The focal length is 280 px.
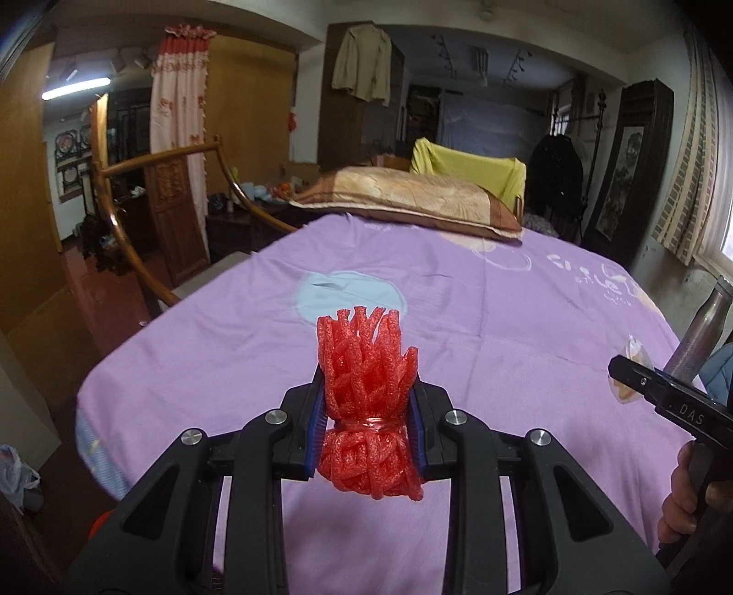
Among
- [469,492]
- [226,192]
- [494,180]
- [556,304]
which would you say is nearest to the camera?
[469,492]

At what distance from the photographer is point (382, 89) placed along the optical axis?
1799 mm

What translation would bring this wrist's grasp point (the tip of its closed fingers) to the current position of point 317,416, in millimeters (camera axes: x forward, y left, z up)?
(-49, 16, -4)

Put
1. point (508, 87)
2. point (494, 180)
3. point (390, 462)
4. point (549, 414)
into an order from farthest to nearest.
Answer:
point (508, 87) → point (494, 180) → point (549, 414) → point (390, 462)

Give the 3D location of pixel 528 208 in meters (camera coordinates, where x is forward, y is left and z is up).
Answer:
(2.690, -1.800, 0.946)

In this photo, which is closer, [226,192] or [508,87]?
[226,192]

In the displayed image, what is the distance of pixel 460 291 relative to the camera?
421mm

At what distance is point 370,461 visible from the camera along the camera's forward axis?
82 mm

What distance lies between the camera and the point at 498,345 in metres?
0.318

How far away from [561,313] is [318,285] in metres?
0.397

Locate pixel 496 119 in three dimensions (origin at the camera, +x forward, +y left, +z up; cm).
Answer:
(372.3, -215.5, 291.7)

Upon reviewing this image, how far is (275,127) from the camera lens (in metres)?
2.005

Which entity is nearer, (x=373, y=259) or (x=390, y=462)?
(x=390, y=462)

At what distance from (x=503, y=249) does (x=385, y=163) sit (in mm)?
1679

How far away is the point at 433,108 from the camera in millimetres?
4156

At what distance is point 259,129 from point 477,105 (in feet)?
12.458

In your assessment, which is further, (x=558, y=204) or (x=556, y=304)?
(x=558, y=204)

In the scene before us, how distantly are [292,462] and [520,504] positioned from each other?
0.064 m

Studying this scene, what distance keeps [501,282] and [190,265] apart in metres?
0.970

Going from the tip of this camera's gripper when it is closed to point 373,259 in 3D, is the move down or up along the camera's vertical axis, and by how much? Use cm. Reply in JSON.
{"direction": "up", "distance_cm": 9.3}

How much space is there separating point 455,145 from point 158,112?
176.17 inches

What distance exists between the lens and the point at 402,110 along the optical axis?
13.987 feet

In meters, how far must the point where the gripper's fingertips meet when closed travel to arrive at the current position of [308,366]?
0.156

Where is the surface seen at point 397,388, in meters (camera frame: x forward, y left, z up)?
(0.096, -0.011, -0.034)

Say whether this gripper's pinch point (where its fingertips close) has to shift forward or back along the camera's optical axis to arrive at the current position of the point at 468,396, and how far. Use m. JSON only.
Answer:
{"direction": "forward", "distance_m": 0.124}

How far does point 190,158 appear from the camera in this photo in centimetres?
134.0

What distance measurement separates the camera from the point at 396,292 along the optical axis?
1.320 feet
